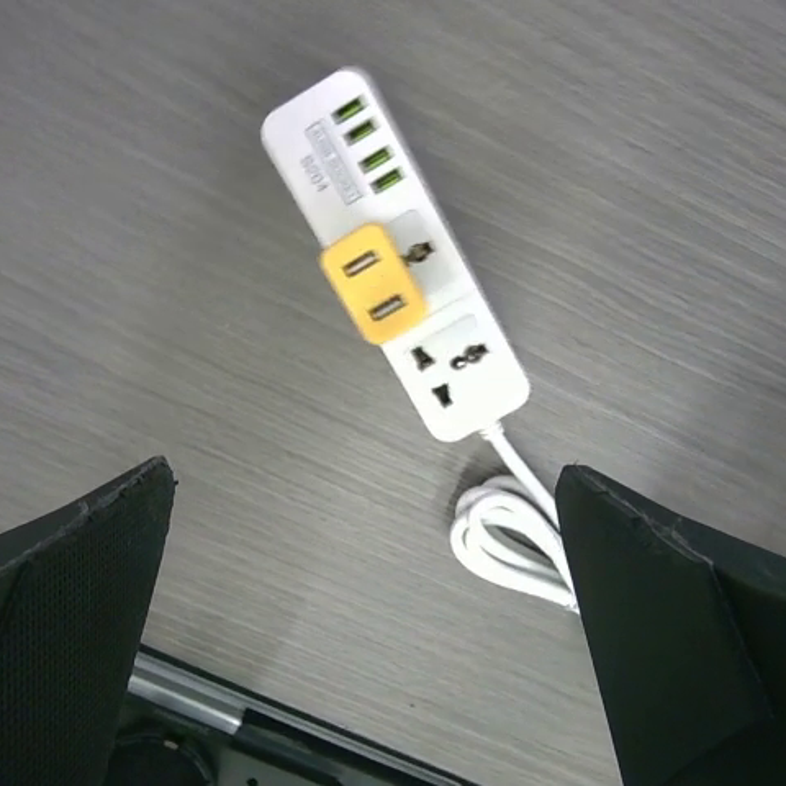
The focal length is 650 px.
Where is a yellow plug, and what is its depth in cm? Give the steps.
Position in the image: (367, 271)
Endpoints: (345, 236), (404, 333)
Size in the image = sqrt((404 - 345)^2 + (333 - 236)^2) = 114 px
True size ≈ 4.0 cm
Depth = focal length * true size / size in the image = 650 * 4.0 / 114 = 22.8 cm
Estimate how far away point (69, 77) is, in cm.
28.3
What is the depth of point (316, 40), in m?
0.28
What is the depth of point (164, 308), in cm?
30.5
